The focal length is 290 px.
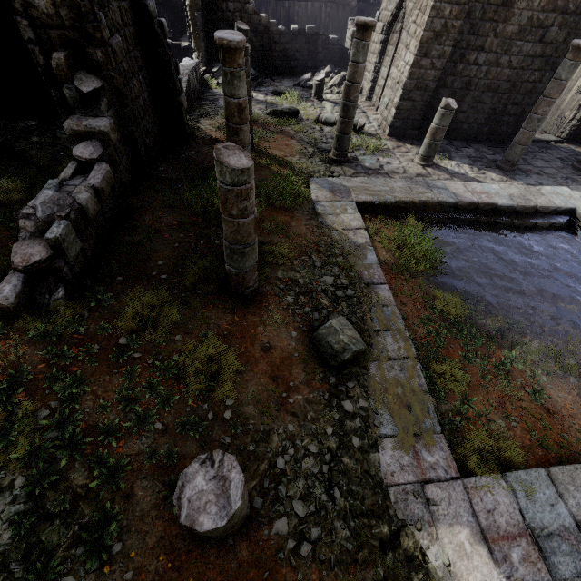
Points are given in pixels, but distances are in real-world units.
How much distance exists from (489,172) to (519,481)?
37.3 ft

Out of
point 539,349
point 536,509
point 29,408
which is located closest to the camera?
point 29,408

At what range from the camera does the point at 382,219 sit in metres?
8.70

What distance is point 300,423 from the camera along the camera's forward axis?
430 cm

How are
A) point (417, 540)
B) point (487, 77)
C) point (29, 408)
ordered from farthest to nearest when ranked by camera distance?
point (487, 77) > point (417, 540) > point (29, 408)

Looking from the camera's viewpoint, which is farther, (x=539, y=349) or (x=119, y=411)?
(x=539, y=349)

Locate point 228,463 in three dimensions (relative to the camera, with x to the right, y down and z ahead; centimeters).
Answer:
(-54, 149, 250)

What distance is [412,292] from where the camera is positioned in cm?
691

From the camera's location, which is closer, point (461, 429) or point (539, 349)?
point (461, 429)

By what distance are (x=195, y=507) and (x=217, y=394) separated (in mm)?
1692

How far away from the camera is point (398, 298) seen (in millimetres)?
6660

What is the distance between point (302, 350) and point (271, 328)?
68 cm

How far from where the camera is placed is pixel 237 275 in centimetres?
502

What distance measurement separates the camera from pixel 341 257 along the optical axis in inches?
281

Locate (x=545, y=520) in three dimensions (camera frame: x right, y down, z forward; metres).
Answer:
(3.41, 3.08, 3.89)

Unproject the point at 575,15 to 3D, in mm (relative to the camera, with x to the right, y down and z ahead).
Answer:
(10379, -10014, 10594)

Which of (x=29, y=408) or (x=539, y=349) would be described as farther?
(x=539, y=349)

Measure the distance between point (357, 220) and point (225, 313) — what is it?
191 inches

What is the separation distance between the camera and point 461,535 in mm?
3766

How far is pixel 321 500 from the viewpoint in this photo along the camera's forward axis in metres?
3.74

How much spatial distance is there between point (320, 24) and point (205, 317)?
27.0 m

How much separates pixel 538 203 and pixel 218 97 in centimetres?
1490

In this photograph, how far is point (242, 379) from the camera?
14.6 feet
